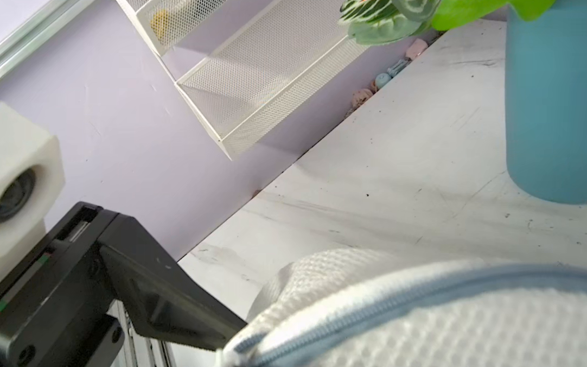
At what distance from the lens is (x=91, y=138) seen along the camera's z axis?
506 millimetres

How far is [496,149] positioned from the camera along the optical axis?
0.517m

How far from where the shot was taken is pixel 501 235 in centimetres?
44.6

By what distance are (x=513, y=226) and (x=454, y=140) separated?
0.143m

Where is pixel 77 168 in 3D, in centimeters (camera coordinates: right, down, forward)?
(-33.7, -2.3, 51.3)

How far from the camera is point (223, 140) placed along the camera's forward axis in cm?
44.6

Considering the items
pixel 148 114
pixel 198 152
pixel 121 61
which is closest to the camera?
pixel 121 61

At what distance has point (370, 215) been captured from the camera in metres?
0.526

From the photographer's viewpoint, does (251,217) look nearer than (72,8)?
No

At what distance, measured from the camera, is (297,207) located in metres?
0.592

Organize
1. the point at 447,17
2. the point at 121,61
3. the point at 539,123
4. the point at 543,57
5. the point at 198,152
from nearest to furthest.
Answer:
the point at 447,17
the point at 543,57
the point at 539,123
the point at 121,61
the point at 198,152

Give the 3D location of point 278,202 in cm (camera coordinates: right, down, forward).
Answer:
(-3.2, 2.9, 61.6)

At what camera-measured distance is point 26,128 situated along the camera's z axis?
8.9cm

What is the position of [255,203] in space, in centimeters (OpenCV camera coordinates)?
(-7.1, 3.2, 63.6)

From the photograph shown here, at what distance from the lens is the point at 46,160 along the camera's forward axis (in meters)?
0.093

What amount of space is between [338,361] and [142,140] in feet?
1.741

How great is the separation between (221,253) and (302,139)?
0.838ft

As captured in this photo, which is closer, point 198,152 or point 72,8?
point 72,8

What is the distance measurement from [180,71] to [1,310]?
1.493ft

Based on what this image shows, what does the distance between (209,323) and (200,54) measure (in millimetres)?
456

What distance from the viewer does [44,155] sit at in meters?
0.091

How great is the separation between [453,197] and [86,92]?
50.6 cm
